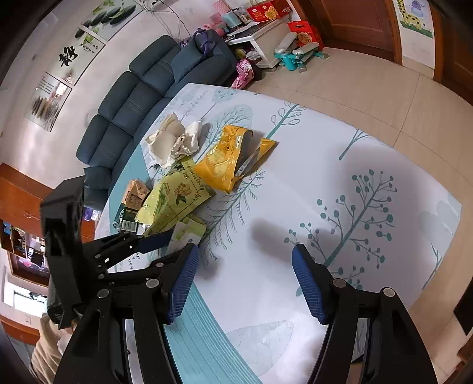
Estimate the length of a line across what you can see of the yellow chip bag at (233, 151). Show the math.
Real size ≈ 9.0 cm
Edge pixels: (205, 182), (252, 132)
Apparent size = sqrt((252 - 205)^2 + (182 - 132)^2) = 69 px
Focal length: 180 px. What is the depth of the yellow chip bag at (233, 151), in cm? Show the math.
Distance = focal length * real size / apparent size = 180 * 9.0 / 69 = 23.5 cm
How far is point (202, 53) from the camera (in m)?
1.36
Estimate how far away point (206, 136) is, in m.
0.31
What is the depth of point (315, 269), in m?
0.09
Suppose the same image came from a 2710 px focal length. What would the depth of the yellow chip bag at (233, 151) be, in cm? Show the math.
Distance = focal length * real size / apparent size = 2710 * 9.0 / 69 = 353.5 cm
